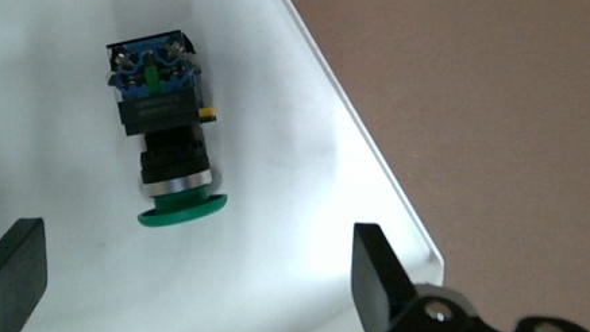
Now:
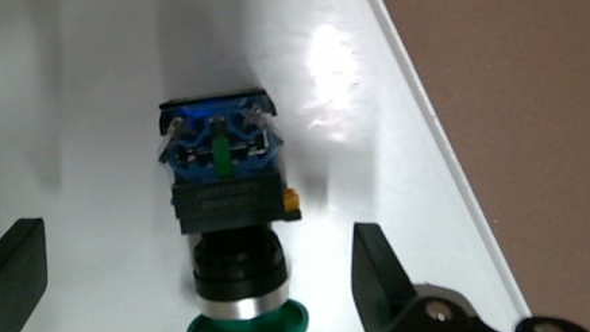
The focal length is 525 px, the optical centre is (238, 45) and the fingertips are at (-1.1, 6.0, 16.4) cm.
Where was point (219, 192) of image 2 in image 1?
[151, 103]
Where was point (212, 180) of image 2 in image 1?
[146, 95]
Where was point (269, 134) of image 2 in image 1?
[185, 61]
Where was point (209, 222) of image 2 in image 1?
[146, 124]
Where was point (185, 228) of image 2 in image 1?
[129, 131]
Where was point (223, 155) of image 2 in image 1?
[153, 78]
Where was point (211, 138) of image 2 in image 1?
[144, 66]
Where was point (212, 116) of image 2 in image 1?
[144, 51]
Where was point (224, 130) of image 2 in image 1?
[153, 60]
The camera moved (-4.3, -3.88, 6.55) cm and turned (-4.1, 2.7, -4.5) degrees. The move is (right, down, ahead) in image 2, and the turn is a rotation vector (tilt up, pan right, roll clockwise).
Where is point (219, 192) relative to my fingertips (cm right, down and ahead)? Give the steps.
Same point in image 1: (151, 103)
Lens distortion: small
Without the rotation = (151, 103) rotated by (4.1, -2.7, 4.5) degrees = (123, 58)
Disparity in y = 58 - 192 = -134 px
Pixels from centre = 58 - 45 = 13 px
Depth = (focal length * move down - pixels from centre * move ahead) / disparity = (525 * (-3.88) - 13 * 6.55) / (-134) = (-2037 - 85.15) / (-134) = -2122.15 / (-134) = 15.8 cm
Right of the camera = (x - centre x) * depth / focal length = (219 - 238) * 15.8 / 525 = -0.6 cm
Down from the camera = (y - centre y) * depth / focal length = (192 - 45) * 15.8 / 525 = 4.4 cm
From the fingertips = (right, down, depth) - fingertips = (-0.6, 4.4, 15.8) - (-1.1, 6.0, 16.4) = (0.5, -1.6, -0.6) cm
Between the fingers? maybe
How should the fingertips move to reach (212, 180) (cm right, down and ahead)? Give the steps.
Same point in image 1: (146, 95)
Lens distortion: small
Without the rotation = (146, 95) rotated by (4.1, -2.7, 4.5) degrees = (118, 49)
Disparity in y = 49 - 180 = -131 px
Pixels from centre = 49 - 45 = 4 px
Depth = (focal length * move down - pixels from centre * move ahead) / disparity = (525 * (-3.88) - 4 * 6.55) / (-131) = (-2037 - 26.2) / (-131) = -2063.2 / (-131) = 15.7 cm
Right of the camera = (x - centre x) * depth / focal length = (212 - 238) * 15.7 / 525 = -0.8 cm
Down from the camera = (y - centre y) * depth / focal length = (180 - 45) * 15.7 / 525 = 4.0 cm
From the fingertips = (right, down, depth) - fingertips = (-0.8, 4.0, 15.7) - (-1.1, 6.0, 16.4) = (0.3, -2.0, -0.7) cm
Between the fingers? no
